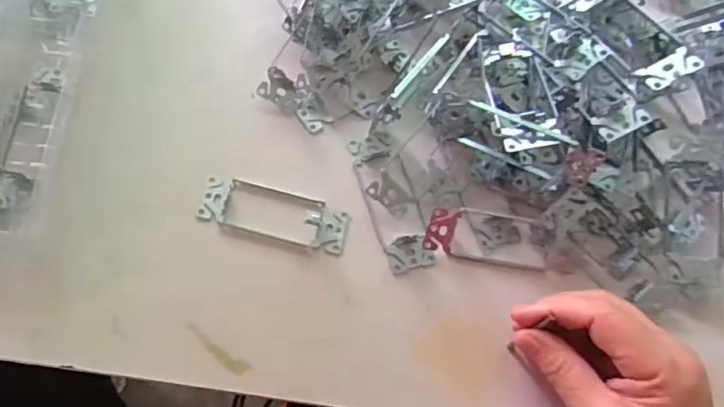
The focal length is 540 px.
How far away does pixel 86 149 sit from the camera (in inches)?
14.01

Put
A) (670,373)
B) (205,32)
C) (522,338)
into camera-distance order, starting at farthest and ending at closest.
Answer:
(205,32) → (522,338) → (670,373)

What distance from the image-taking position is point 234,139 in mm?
396

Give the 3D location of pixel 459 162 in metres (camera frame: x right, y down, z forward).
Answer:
(0.069, -0.030, 0.416)

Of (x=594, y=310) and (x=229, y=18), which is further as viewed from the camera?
(x=229, y=18)

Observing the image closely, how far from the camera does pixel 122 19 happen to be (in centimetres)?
38.5

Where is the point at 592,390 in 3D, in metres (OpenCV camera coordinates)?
(0.130, 0.109, 0.339)

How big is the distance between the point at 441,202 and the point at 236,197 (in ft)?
0.485

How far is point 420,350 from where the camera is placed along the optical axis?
14.85 inches

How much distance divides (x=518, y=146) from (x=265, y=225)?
0.575 feet

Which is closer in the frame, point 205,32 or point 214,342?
point 214,342

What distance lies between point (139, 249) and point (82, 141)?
88mm

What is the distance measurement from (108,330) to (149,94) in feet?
0.571

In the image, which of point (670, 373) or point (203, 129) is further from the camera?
point (203, 129)

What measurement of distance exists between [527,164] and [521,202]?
3.3 centimetres

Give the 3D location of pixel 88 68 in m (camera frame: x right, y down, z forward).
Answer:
(-0.200, -0.099, 0.368)

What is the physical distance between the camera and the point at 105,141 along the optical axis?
1.193ft

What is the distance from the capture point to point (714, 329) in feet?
1.369

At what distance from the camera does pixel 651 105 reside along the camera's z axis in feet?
1.549

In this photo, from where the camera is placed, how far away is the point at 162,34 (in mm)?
396

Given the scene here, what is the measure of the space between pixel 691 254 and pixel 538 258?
0.103 meters

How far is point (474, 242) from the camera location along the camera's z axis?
15.88 inches

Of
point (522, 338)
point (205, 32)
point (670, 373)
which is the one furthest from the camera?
point (205, 32)
